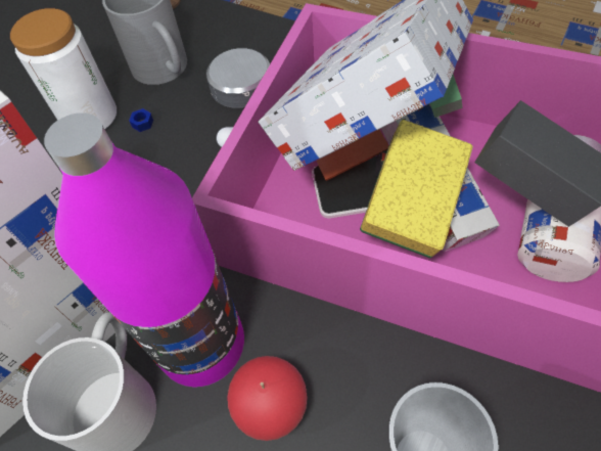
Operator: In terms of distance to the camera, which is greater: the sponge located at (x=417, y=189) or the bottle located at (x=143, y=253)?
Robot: The sponge.
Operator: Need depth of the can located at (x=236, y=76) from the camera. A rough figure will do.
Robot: 68 cm.
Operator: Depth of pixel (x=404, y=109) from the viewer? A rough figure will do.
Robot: 43 cm.
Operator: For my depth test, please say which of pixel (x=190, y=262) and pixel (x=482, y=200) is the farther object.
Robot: Pixel (x=482, y=200).
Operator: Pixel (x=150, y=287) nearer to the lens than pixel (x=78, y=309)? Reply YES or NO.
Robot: YES.
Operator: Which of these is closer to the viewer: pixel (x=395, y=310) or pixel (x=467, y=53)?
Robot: Pixel (x=395, y=310).
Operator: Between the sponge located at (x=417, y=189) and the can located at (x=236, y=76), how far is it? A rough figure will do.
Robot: 31 cm.
